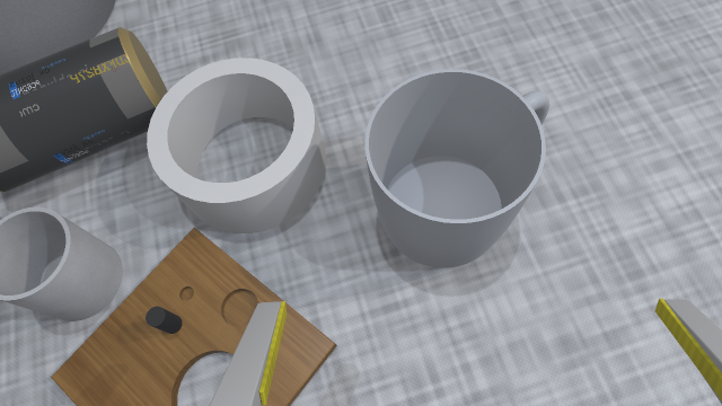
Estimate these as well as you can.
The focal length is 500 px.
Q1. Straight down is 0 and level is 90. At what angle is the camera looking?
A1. 25 deg

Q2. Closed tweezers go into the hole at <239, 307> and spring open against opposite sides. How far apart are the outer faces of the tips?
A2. 22 mm

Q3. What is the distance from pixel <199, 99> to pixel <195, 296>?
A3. 122 mm

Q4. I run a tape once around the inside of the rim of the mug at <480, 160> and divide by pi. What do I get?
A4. 81 mm

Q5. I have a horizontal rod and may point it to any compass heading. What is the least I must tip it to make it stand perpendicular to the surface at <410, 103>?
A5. 1 deg

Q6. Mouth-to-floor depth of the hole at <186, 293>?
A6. 3 mm

